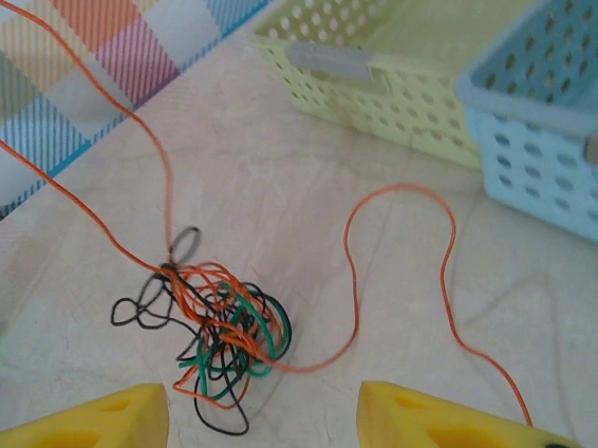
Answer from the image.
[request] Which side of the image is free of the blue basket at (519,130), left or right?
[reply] Left.
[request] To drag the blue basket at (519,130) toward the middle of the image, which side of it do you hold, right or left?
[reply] Left.
